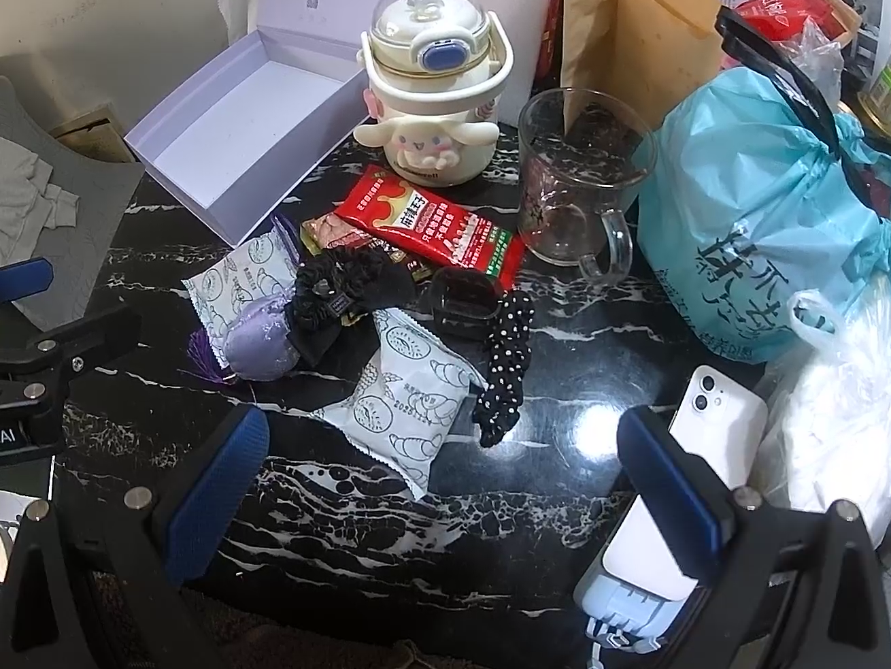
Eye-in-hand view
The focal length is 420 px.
[request] To centre the blue bag @ <755, 202> in the photo, should the camera be panned left or right?
[reply] right
[request] Sliding the blue bag @ <755, 202> straight sideways out of the frame, which way is the longer trip, left or right?
[reply] left
